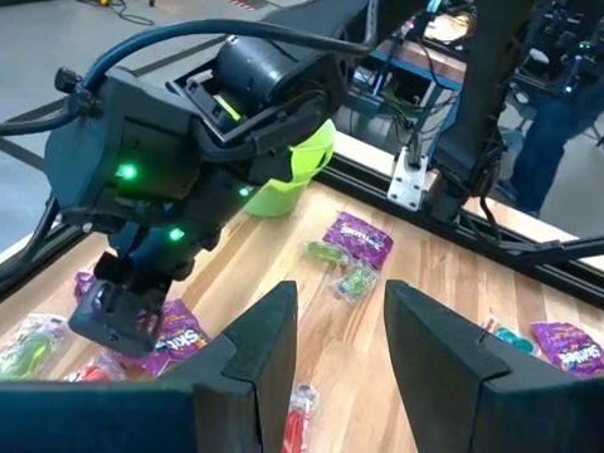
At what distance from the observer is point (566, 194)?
3.005m

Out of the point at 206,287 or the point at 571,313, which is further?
the point at 571,313

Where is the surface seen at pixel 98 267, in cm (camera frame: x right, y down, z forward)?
(-14.8, 3.0, 29.8)

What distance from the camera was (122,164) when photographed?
0.690ft

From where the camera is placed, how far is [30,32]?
8.659 feet

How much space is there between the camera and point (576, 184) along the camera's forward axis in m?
3.195

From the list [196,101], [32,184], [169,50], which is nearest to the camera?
[196,101]

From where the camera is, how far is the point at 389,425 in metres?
0.366

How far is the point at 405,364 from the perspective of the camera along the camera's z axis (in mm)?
88

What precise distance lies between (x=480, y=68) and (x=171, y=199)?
0.352 meters

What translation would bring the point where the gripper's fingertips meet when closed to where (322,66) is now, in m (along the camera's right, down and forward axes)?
(0.001, -0.115, 0.133)

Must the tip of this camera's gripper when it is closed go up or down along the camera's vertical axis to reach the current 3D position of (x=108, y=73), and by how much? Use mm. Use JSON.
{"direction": "up", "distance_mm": 96}

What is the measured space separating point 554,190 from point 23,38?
12.351 feet

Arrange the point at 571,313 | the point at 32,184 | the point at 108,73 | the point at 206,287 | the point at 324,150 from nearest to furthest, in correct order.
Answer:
the point at 108,73 → the point at 206,287 → the point at 324,150 → the point at 571,313 → the point at 32,184

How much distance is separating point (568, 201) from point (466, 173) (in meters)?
2.952

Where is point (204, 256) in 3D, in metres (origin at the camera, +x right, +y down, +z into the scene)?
(-0.109, 0.033, 0.460)

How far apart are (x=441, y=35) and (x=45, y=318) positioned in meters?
1.648

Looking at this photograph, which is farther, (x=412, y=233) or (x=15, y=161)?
(x=15, y=161)

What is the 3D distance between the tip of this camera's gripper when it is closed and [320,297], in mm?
354

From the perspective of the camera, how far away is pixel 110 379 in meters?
0.332

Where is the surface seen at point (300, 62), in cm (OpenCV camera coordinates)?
(-0.1, -9.6, 23.8)

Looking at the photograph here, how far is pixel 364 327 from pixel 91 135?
1.094ft

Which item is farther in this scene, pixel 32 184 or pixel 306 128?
pixel 32 184

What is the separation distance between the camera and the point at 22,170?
5.530 ft

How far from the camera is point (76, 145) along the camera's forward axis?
0.701 ft

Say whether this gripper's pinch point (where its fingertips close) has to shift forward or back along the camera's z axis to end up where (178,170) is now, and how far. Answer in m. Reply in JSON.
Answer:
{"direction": "forward", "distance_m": 0.124}

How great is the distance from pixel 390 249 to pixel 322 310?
15.9 cm
